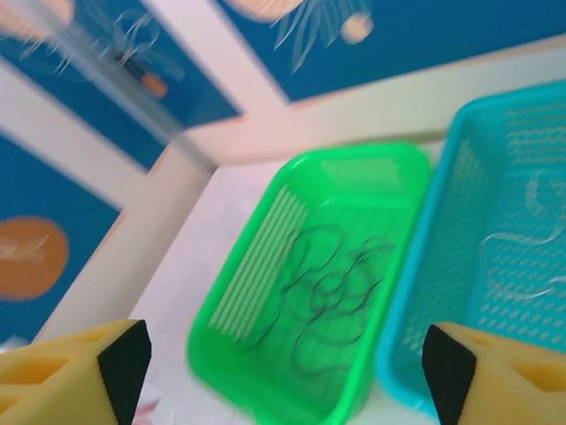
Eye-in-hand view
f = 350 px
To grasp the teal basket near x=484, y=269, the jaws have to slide right.
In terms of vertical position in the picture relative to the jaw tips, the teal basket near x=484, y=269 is further up.
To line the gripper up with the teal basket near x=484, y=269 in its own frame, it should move 22.7 cm right and 16.2 cm down.
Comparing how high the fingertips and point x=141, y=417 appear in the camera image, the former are higher.
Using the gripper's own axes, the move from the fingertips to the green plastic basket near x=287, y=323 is 0.5 cm right, 30.2 cm down and 31.3 cm forward.
